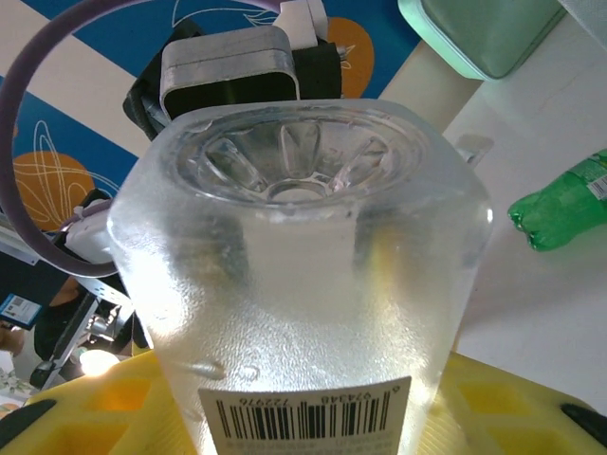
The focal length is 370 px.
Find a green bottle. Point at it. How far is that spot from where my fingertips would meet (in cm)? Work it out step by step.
Where the fingertips would meet: pixel (306, 360), depth ≈ 9.4 cm
Green bottle: pixel (555, 213), depth ≈ 36.1 cm
Ahead = object depth - fingertip depth = 36.1 - 9.4 = 26.7 cm
Right of the fingertips ≈ 24.7 cm
Down from the fingertips ≈ -4.7 cm
Distance = √(ahead² + right² + down²) = √(26.7² + 24.7² + (-4.7)²) = 36.7 cm
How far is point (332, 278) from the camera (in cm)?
6.1
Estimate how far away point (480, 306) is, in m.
0.445
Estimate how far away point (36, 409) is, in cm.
6.1
